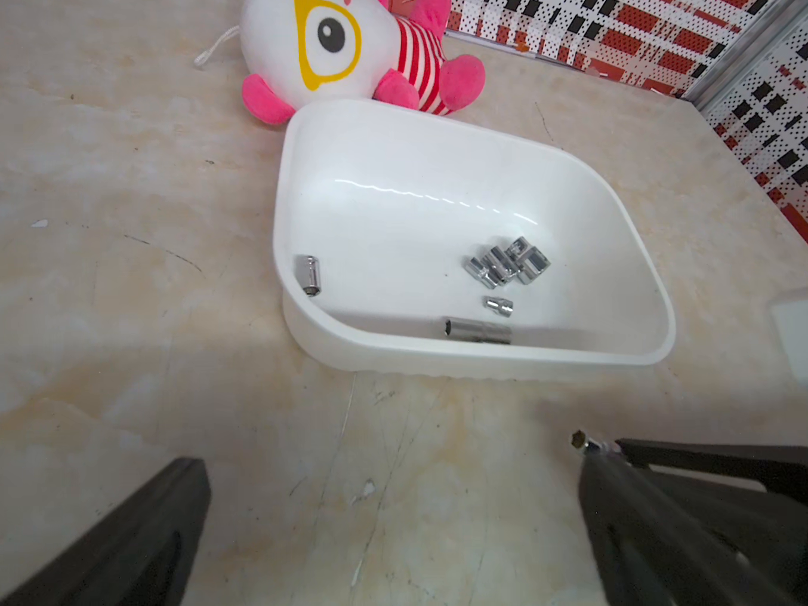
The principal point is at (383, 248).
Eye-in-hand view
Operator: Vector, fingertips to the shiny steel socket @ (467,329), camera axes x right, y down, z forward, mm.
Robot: (50, -1, 169)
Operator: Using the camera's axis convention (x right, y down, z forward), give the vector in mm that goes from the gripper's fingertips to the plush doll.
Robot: (-45, -186, 191)
